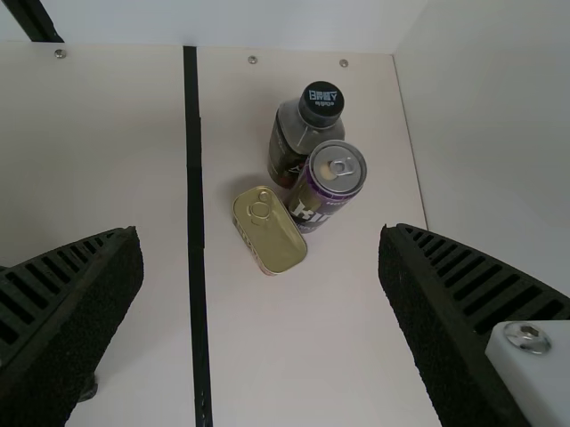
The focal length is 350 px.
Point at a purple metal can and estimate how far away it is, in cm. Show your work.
Location: (316, 197)
Opposite edges: (305, 161), (343, 206)
Size in the image = sqrt((343 - 305)**2 + (206 - 161)**2) = 59 px
True size ~ 5.4 cm
Depth = focal length * true size / size in the image = 350 * 5.4 / 59 = 32.0 cm
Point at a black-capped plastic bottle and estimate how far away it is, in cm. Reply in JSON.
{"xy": [289, 148], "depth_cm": 35.7}
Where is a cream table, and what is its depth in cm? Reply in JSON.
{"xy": [313, 356], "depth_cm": 41.3}
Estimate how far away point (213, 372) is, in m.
0.39
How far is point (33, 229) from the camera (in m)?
0.40
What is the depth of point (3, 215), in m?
0.40
